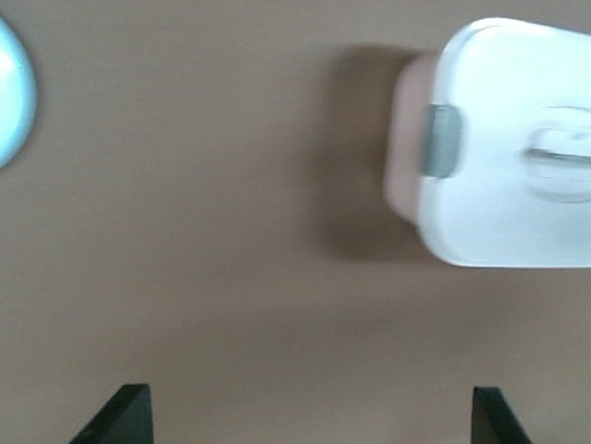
Measured from the camera, the surface at <253, 106> is 587 millimeters away.
In camera coordinates, the box at <549, 142> has a depth of 517 millimeters.
The range from the camera to the surface at <428, 342> is 713 millimeters.
In this image, the depth of the surface at <520, 339> is roughly 755 millimeters.
In the real scene, the surface at <253, 106> and the box at <549, 142> are separated by 308 millimeters, point to point.
The distance from the camera to the surface at <549, 291> is 752 millimeters.
Seen from the camera, the surface at <583, 197> lies at a depth of 544 millimeters.
